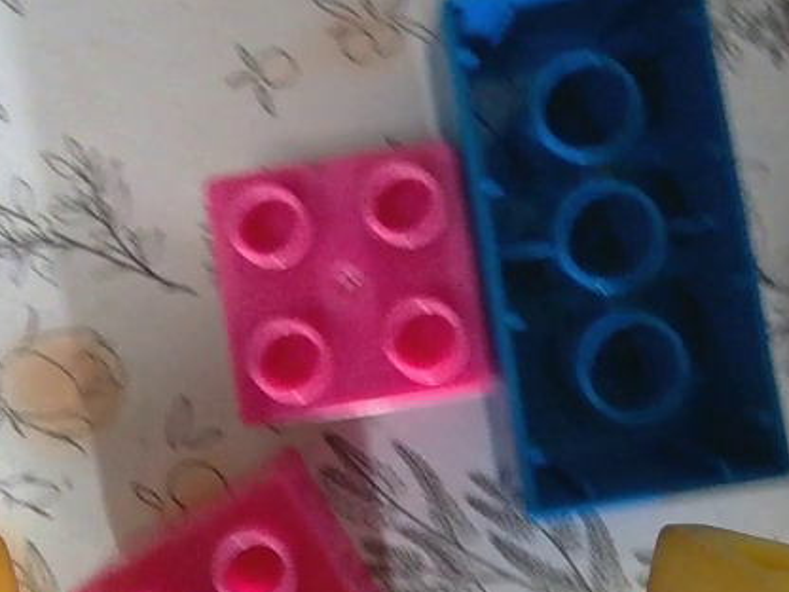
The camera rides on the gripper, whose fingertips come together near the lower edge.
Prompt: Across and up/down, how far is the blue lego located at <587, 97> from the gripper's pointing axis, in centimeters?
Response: right 3.3 / up 5.3

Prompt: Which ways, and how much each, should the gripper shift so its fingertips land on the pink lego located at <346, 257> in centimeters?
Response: right 0.2 / up 3.7 / forward 1.3

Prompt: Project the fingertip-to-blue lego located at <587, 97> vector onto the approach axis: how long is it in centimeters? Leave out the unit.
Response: 2.8

